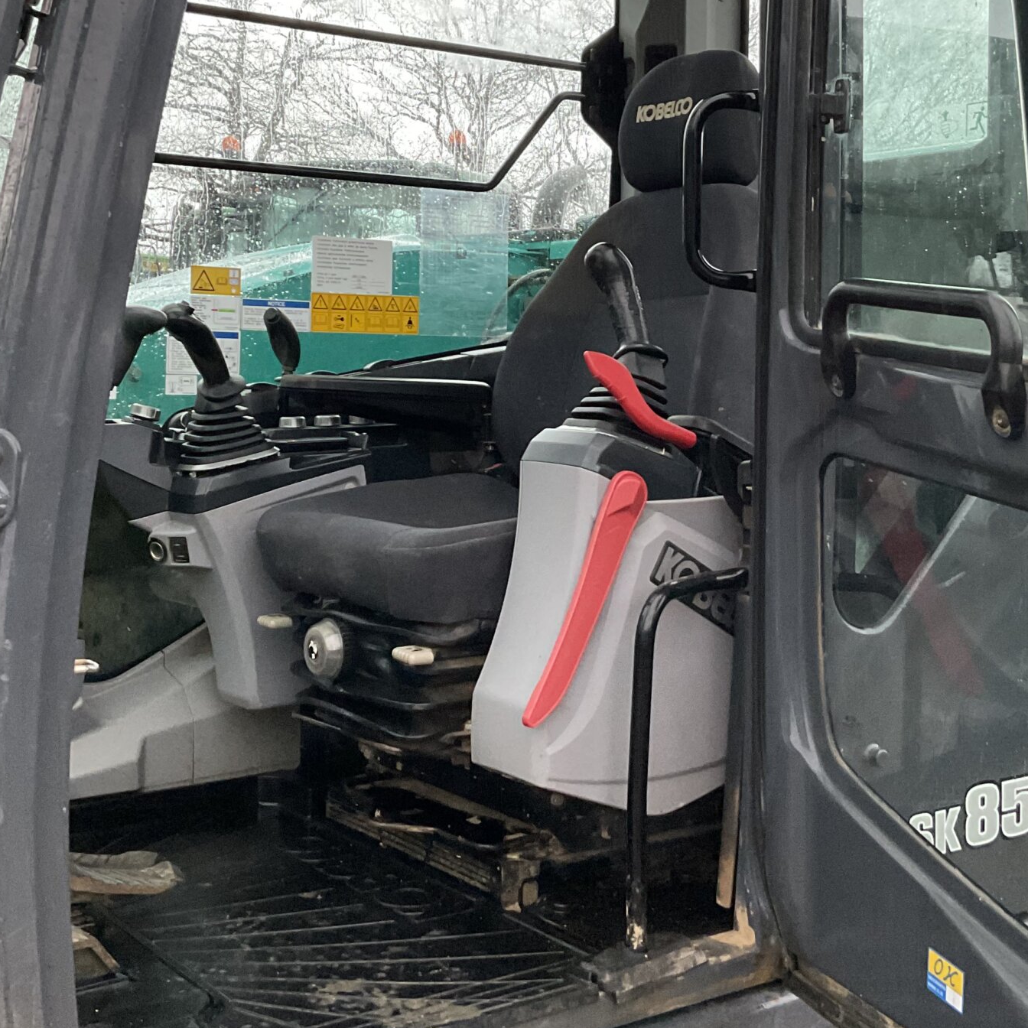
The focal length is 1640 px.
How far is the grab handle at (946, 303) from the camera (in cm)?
163.5
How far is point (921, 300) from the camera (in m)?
1.606
